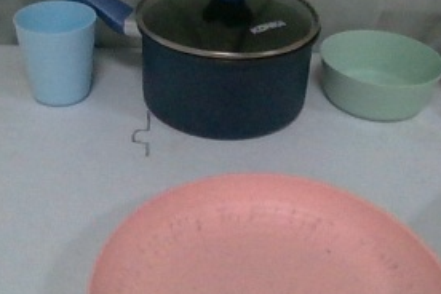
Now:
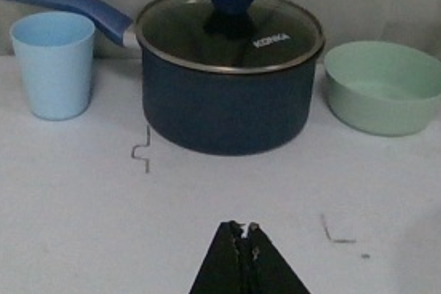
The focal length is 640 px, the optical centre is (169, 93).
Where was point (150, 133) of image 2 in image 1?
[151, 118]
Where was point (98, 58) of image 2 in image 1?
[99, 46]
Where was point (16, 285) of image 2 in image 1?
[21, 261]
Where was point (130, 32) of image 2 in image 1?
[130, 20]
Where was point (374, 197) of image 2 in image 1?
[368, 179]
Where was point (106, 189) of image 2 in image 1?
[107, 172]
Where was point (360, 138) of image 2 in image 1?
[355, 123]
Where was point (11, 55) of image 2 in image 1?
[15, 43]
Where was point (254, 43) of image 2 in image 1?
[252, 30]
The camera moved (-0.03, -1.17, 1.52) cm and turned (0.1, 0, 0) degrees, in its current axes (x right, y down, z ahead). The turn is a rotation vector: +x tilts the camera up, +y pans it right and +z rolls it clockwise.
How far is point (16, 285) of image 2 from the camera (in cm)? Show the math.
In image 1: (21, 261)
Lens distortion: small
With the camera's turn undone = (21, 261) rotated by (-0.1, 0, 0) degrees = (21, 262)
Disparity in y = 262 - 285 = -23 px
Pixels from centre = 262 - 93 = 169 px
Depth = (focal length × move down - pixels from centre × move ahead) / disparity = (640 × (-1.17) - 169 × 1.52) / (-23) = (-748.8 - 256.88) / (-23) = -1005.68 / (-23) = 43.7 cm
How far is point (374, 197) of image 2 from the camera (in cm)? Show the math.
In image 1: (368, 179)
Lens distortion: small
With the camera's turn undone = (368, 179) rotated by (-0.1, 0, 0) degrees = (368, 180)
Disparity in y = 180 - 197 = -17 px
Pixels from centre = 180 - 93 = 87 px
Depth = (focal length × move down - pixels from centre × move ahead) / disparity = (640 × (-1.17) - 87 × 1.52) / (-17) = (-748.8 - 132.24) / (-17) = -881.04 / (-17) = 51.8 cm
